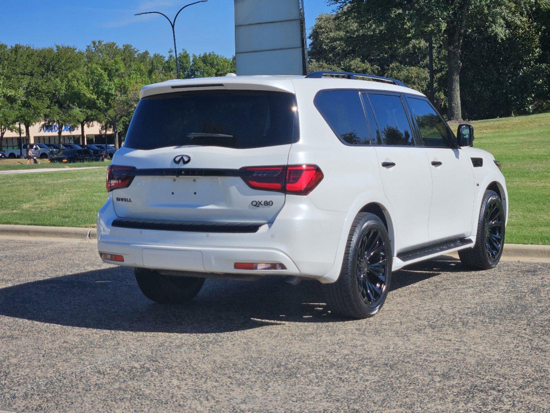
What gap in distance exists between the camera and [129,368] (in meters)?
4.49

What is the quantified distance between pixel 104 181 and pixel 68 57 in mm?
55862

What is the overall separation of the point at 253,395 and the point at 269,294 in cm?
283

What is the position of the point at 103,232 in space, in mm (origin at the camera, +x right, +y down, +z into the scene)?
(-1360, 206, 5562)

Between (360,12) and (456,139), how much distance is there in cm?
2988

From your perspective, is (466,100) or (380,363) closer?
(380,363)

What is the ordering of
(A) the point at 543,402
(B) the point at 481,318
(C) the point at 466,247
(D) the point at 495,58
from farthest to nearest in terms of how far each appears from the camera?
1. (D) the point at 495,58
2. (C) the point at 466,247
3. (B) the point at 481,318
4. (A) the point at 543,402

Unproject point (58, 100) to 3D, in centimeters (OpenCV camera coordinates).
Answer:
(-2063, -1009, 6694)

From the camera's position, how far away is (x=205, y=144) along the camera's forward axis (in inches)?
205

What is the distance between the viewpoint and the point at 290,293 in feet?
22.3

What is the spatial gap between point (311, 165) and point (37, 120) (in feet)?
206

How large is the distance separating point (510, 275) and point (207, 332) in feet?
11.7

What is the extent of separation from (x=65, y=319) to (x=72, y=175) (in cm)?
1825

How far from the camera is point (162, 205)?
208 inches

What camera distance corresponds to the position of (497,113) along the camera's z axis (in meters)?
46.9

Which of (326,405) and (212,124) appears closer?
(326,405)

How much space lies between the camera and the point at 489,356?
4.60m

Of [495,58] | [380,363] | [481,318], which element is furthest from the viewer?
[495,58]

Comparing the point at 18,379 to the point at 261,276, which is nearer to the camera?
the point at 18,379

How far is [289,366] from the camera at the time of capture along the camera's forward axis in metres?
4.48

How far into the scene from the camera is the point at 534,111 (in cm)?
4609

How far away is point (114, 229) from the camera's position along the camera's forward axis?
215 inches

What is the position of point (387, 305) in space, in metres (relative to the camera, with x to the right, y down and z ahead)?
(0.99, 0.87, 6.17)
